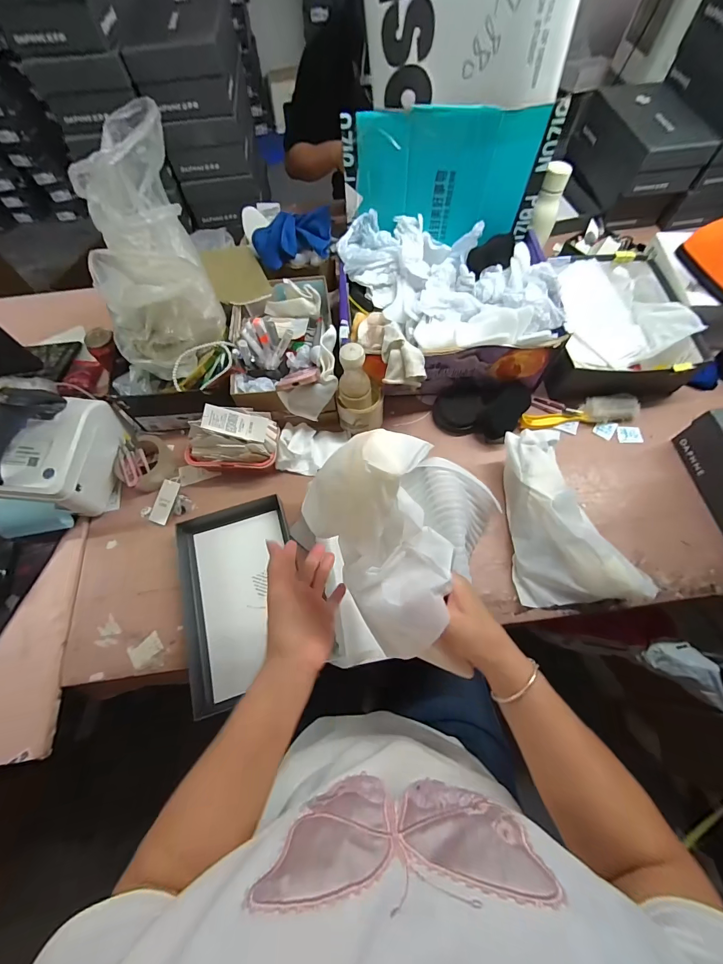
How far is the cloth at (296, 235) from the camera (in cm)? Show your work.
Opposite edges: (251, 242), (332, 242)
Actual size ≈ 17.2 cm
Size in the image = 332 - 251 = 81 px
Focal length ≈ 360 px
Depth = focal length * actual size / size in the image = 360 * 17.2 / 81 = 76.4 cm
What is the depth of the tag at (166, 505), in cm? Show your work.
Opposite edges: (173, 480), (156, 524)
Actual size ≈ 8.7 cm
Size in the image = sqrt((173 - 156)^2 + (524 - 480)^2) = 47 px
Depth = focal length * actual size / size in the image = 360 * 8.7 / 47 = 66.6 cm
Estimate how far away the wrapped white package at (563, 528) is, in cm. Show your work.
Opposite edges: (545, 431), (545, 608)
Actual size ≈ 29.0 cm
Size in the image = 608 - 431 = 177 px
Depth = focal length * actual size / size in the image = 360 * 29.0 / 177 = 59.0 cm
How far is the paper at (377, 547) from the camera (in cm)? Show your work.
Opposite edges: (358, 434), (408, 658)
Actual size ≈ 21.7 cm
Size in the image = sqrt((408 - 358)^2 + (658 - 434)^2) = 230 px
Depth = focal length * actual size / size in the image = 360 * 21.7 / 230 = 34.0 cm
